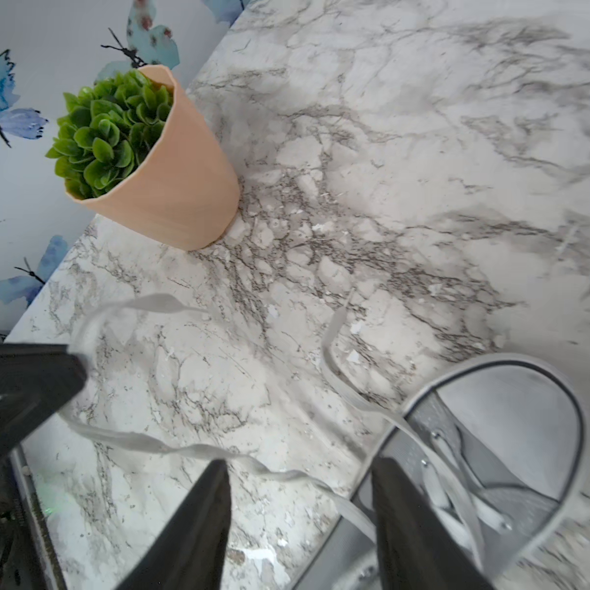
gap between jaw tips and the green plant?
=> 12.0 inches.
